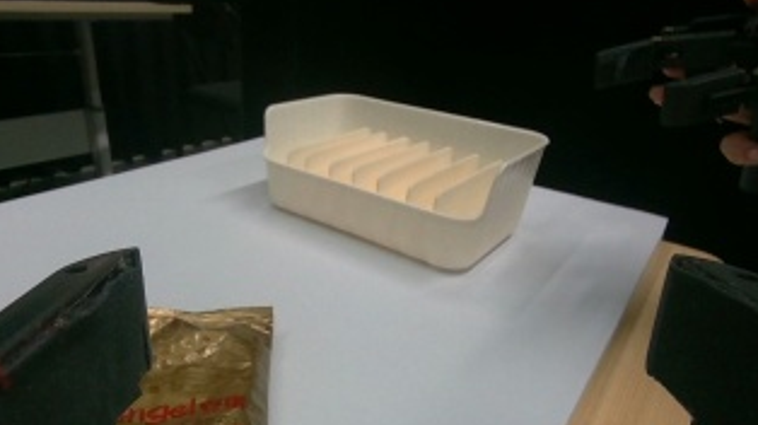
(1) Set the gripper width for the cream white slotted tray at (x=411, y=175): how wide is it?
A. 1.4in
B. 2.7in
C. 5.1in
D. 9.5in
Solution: D
